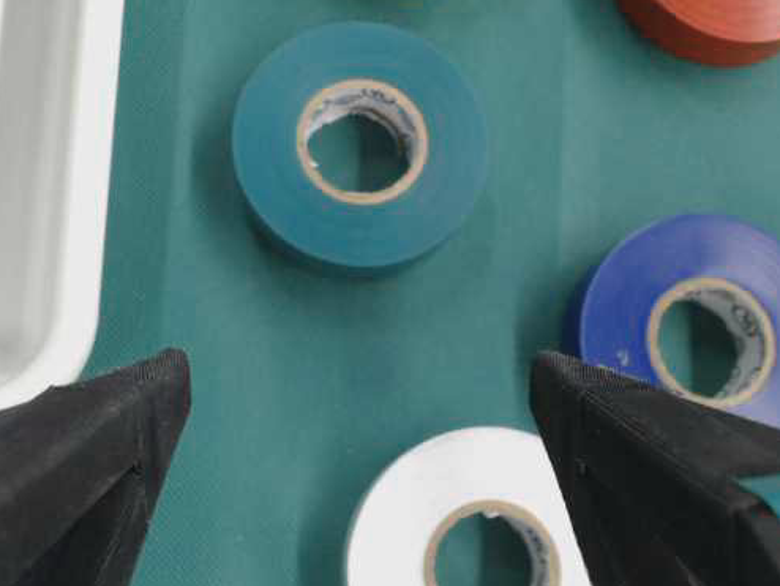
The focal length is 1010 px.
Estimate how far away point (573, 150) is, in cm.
30.4
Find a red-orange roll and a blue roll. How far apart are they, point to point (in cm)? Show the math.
Red-orange roll: pixel (714, 16), depth ≈ 29.5 cm
Blue roll: pixel (373, 71), depth ≈ 28.4 cm
Offset in the image plane ≈ 10.3 cm
Depth offset = 29.5 − 28.4 = 1.1 cm
Total distance = √(offset in the image plane² + depth offset²) = √(10.3² + 1.1²) = 10.4 cm
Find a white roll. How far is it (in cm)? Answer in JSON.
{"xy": [493, 471], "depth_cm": 26.9}
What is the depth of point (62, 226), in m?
0.246
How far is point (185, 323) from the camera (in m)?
0.284
